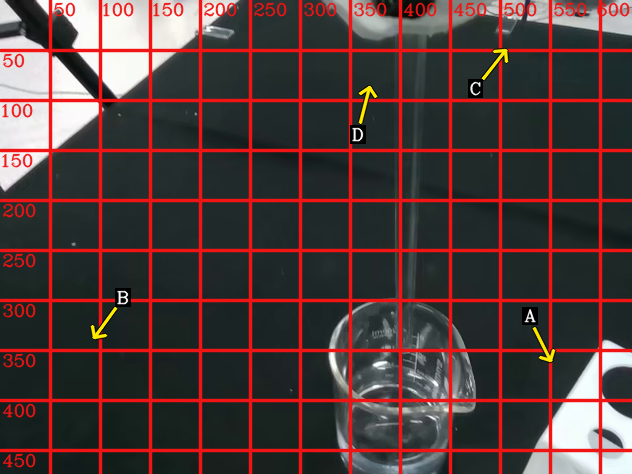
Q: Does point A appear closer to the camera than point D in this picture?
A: yes
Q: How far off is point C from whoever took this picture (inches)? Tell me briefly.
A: It's about 26.9 inches away.
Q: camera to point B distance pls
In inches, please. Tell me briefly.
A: Around 17.1 inches.
